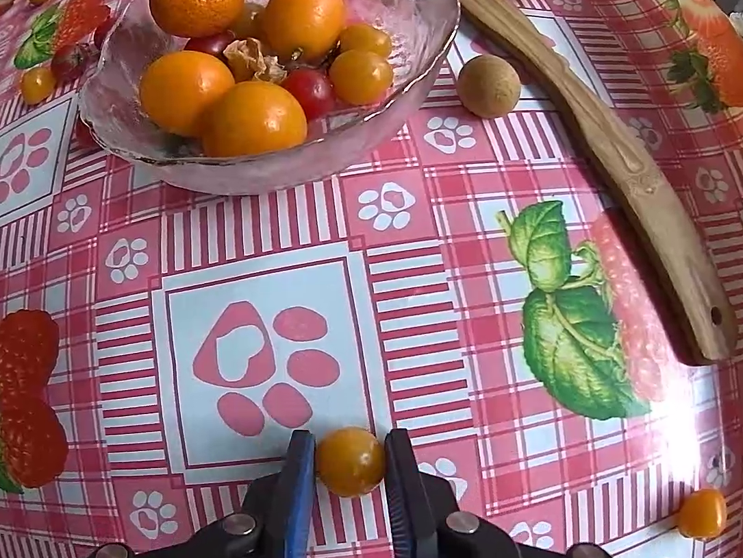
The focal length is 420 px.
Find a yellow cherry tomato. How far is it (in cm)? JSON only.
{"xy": [348, 456], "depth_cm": 11.5}
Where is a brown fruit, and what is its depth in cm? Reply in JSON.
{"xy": [488, 84], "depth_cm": 12.4}
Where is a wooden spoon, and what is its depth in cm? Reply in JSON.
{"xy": [667, 233], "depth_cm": 12.4}
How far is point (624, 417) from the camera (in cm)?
12.4
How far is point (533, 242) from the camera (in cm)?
13.4
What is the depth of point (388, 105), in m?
0.094
